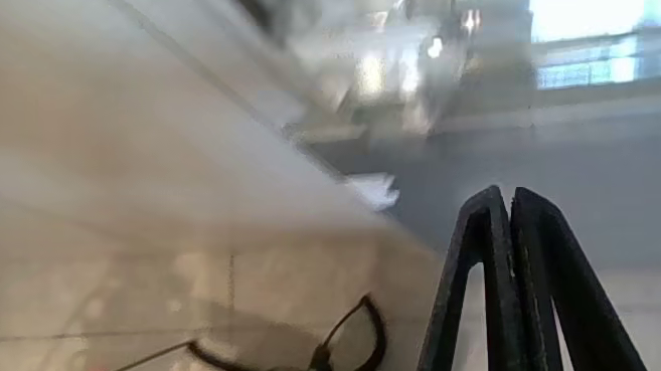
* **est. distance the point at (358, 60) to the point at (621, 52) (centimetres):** 16.0
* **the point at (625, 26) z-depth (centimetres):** 36.5
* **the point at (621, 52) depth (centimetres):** 36.4
